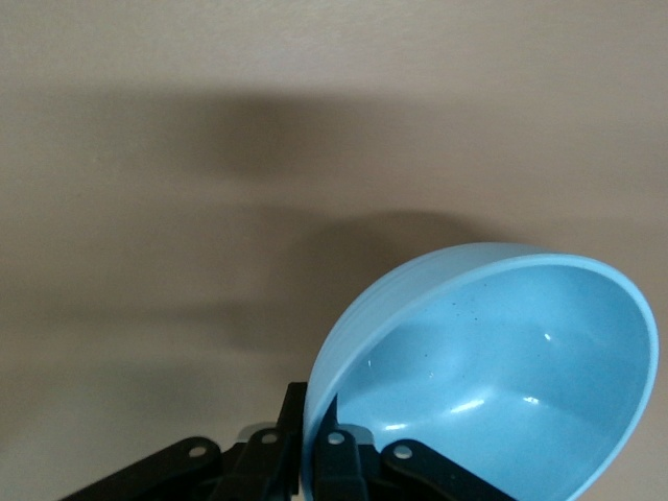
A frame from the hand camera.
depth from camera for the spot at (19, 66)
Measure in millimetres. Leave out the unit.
153
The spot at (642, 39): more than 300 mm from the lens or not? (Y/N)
N
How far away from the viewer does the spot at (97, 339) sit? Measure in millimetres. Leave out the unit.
209
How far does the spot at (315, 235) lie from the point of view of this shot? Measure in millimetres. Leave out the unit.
191
